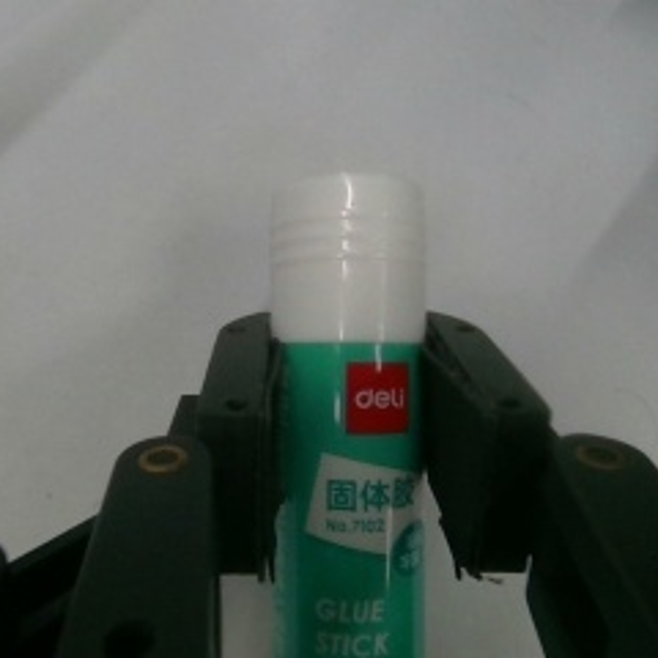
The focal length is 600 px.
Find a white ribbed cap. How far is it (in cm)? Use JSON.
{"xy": [349, 215], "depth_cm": 8.4}
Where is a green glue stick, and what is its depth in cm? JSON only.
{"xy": [349, 313], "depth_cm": 8.3}
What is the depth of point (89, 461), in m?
0.121
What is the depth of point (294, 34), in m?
0.145
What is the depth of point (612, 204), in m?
0.142
